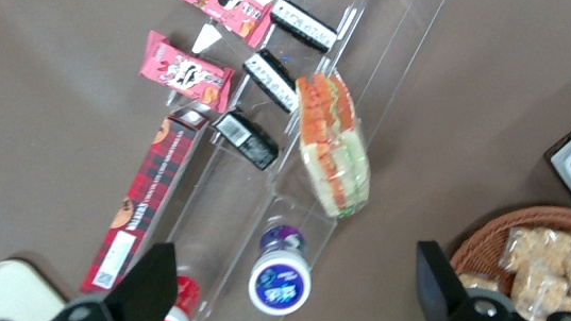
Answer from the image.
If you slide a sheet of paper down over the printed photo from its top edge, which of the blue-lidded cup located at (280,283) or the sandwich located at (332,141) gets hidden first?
the sandwich
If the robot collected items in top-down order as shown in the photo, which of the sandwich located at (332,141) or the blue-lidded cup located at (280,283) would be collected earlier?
the sandwich
